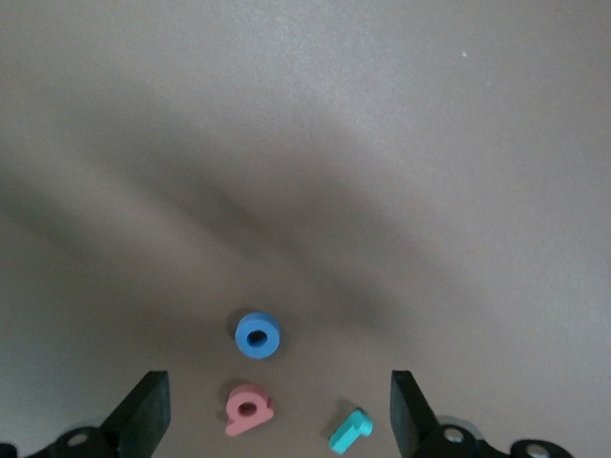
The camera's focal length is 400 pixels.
Quick one: depth of pixel x=36, y=251? Reply in plain English.
The camera is separated from pixel x=36, y=251 by 0.208 m.

Pick the nearer of pixel x=150, y=90 and pixel x=161, y=298. Reply in plain English.
Pixel x=150, y=90 and pixel x=161, y=298 differ in depth, and the closer of them is pixel x=150, y=90.

is the camera less than 0.1 m away from pixel x=17, y=217
no

please estimate depth for pixel x=193, y=393
Reply in plain English.
The camera sees pixel x=193, y=393 at a depth of 0.236 m.

